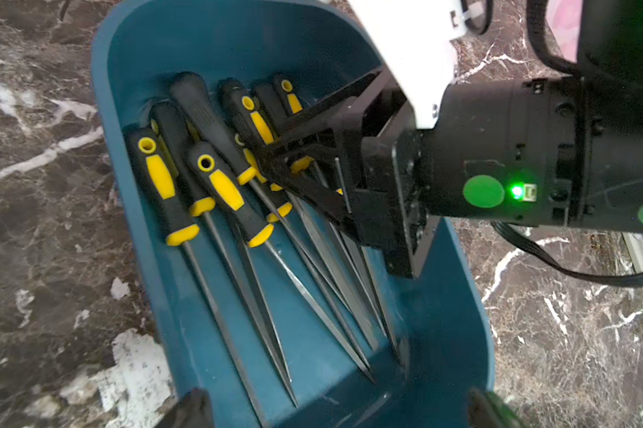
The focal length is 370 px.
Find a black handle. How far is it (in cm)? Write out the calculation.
Position in the image: (153, 168)
Endpoints: (135, 128), (183, 242)
Size in pixels = √((183 - 135)² + (242 - 128)²) = 124 px
True size ≈ 6.2 cm
Distance = focal length × true size / size in pixels = 370 × 6.2 / 124 = 18.5 cm
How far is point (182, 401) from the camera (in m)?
0.09
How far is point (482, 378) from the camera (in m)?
0.20
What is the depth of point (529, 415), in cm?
30.8
